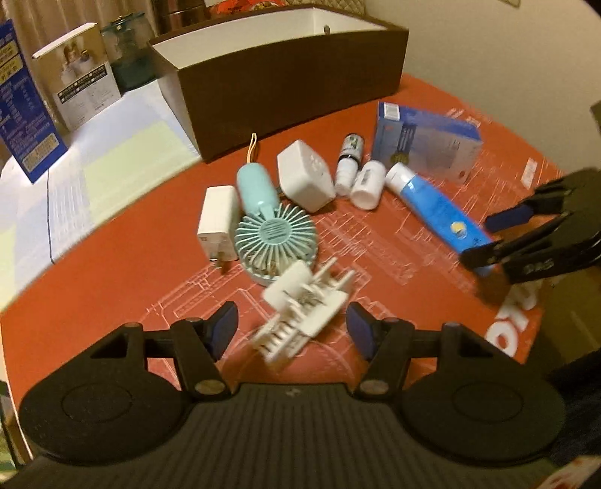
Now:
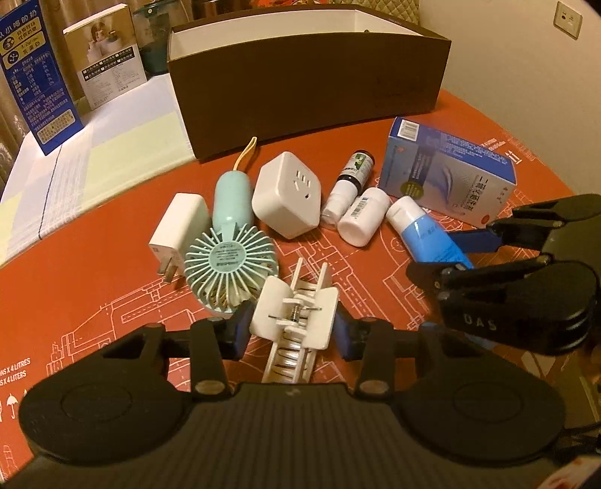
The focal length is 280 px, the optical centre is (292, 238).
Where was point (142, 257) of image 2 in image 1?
[178, 254]
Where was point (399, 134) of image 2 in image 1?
[385, 116]
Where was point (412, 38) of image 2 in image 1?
[378, 33]
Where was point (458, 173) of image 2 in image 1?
[436, 140]
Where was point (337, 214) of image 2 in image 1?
[347, 187]
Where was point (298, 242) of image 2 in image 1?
[320, 214]
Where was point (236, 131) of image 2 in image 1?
[237, 129]
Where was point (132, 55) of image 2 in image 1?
[104, 73]
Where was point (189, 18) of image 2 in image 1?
[156, 32]
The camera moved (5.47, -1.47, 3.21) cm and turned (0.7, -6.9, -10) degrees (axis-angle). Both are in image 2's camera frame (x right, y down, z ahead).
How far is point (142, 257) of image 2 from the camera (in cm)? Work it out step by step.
Match in image 1: (178, 254)
Lens distortion: too large to triangulate
Estimated depth ≈ 21.8 cm
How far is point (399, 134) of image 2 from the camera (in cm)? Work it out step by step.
Match in image 1: (385, 116)
Lens distortion: too large to triangulate
Estimated depth ≈ 20.2 cm
